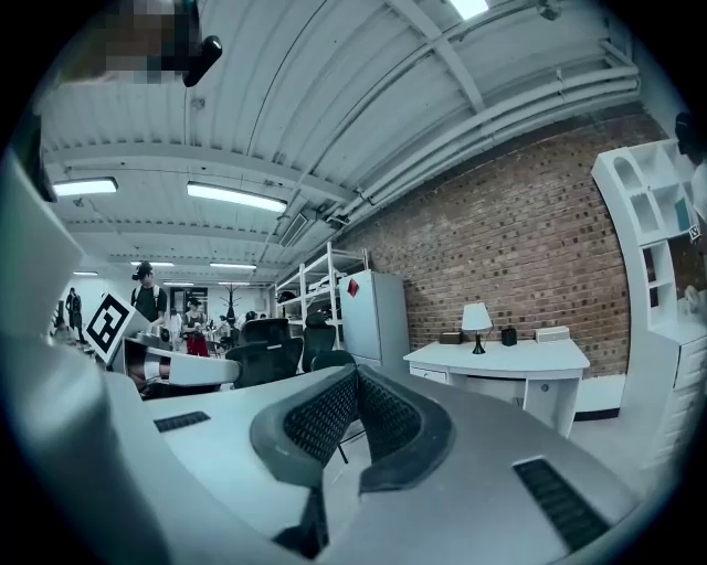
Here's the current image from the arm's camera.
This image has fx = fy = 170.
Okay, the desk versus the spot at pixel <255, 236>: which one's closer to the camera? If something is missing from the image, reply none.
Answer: desk
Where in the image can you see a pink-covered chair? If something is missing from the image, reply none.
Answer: none
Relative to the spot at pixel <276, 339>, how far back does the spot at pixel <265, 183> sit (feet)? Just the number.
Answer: 2.8
